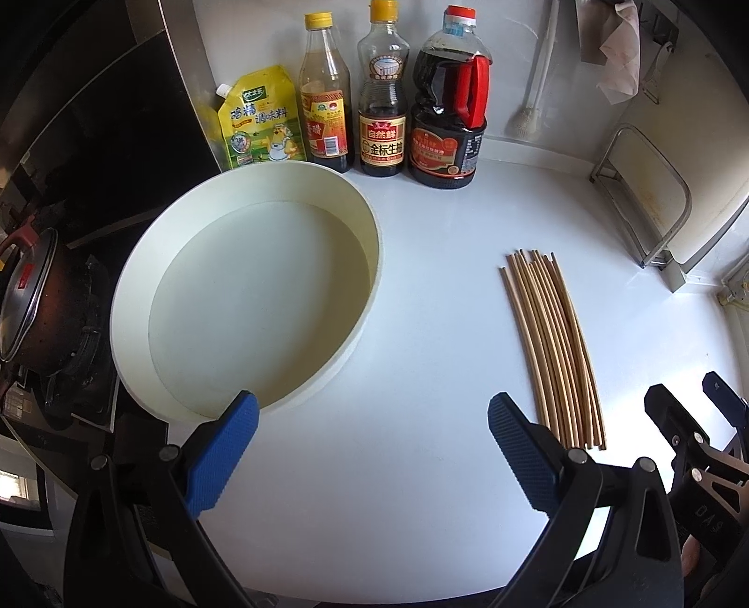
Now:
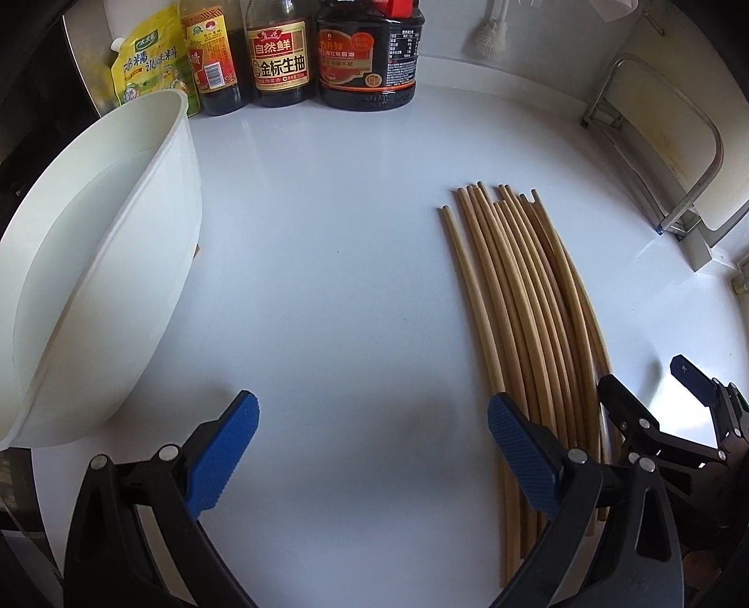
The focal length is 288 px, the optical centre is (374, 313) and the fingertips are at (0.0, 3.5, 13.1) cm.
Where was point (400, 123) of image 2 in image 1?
[466, 198]
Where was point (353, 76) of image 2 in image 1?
[440, 166]
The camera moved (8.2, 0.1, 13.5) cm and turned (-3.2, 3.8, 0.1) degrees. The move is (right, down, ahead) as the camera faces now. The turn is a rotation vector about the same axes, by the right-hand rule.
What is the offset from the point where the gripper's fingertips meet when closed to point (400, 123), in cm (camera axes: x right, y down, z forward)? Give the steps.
Match in image 1: (466, 198)
Lens distortion: too large to triangulate
Depth ≈ 21.9 cm
Right of the camera ≈ 2.4 cm
Down from the camera ≈ -17.2 cm
Offset = (right, down, depth) − fingertips = (2.4, -17.2, 21.9) − (0.0, 3.5, 13.1) = (2.4, -20.7, 8.8) cm
Between the fingers? no
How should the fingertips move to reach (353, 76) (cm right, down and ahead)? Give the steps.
Match in image 1: (440, 166)
Lens distortion: too large to triangulate
Depth ≈ 18.9 cm
Right of the camera ≈ -1.8 cm
Down from the camera ≈ -21.0 cm
Offset = (right, down, depth) − fingertips = (-1.8, -21.0, 18.9) − (0.0, 3.5, 13.1) = (-1.8, -24.5, 5.8) cm
Between the fingers? no
